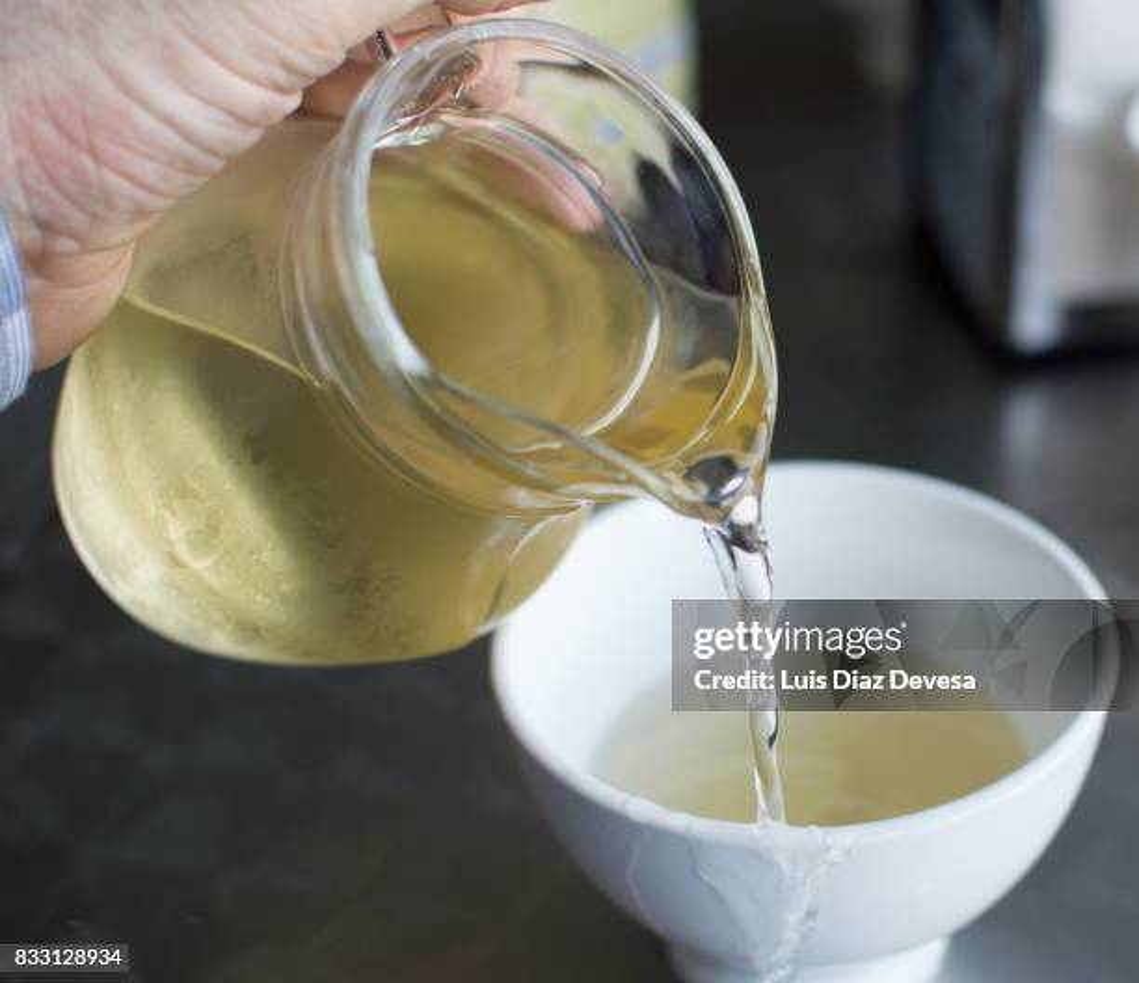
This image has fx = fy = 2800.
Does the glass pitcher rim near (371,278) surpass 7 inches in width? Answer yes or no.
=> No.
How long would the white bowl rim near (858,829) be if I held it up to a ruler?
=> 4.2 inches or so.
